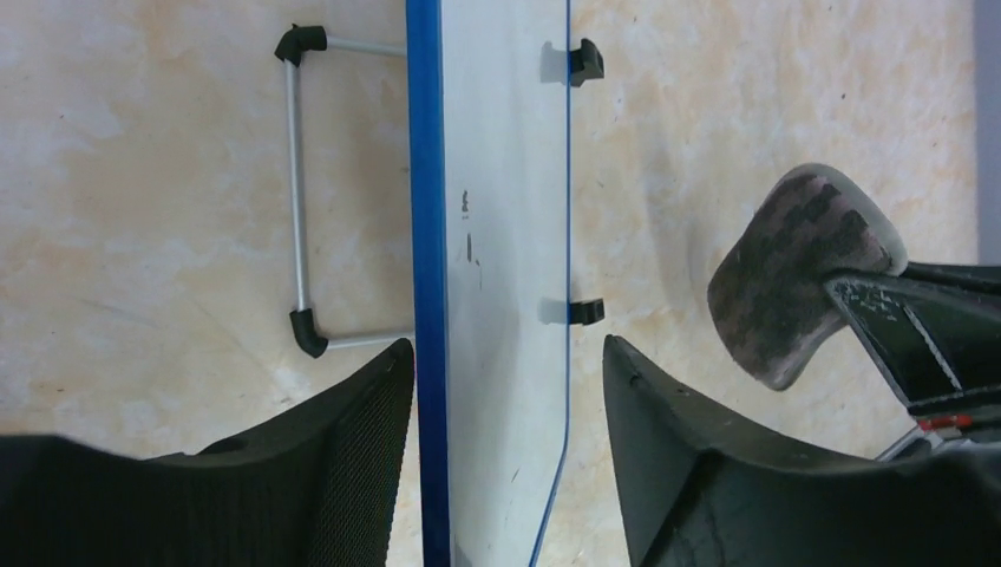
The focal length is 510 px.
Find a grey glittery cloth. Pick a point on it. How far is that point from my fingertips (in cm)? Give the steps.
Where the fingertips would meet: at (509, 350), depth: about 14.9 cm
Grey glittery cloth: at (818, 230), depth: about 24.8 cm
Forward = object depth - fingertip depth = 24.8 - 14.9 = 9.9 cm
Right of the fingertips: about 15.2 cm
Down from the fingertips: about -4.5 cm
Distance = sqrt(forward^2 + right^2 + down^2) = sqrt(9.9^2 + 15.2^2 + (-4.5)^2) = 18.7 cm
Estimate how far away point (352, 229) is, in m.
0.27
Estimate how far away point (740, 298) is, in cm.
29.9
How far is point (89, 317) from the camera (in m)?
0.22
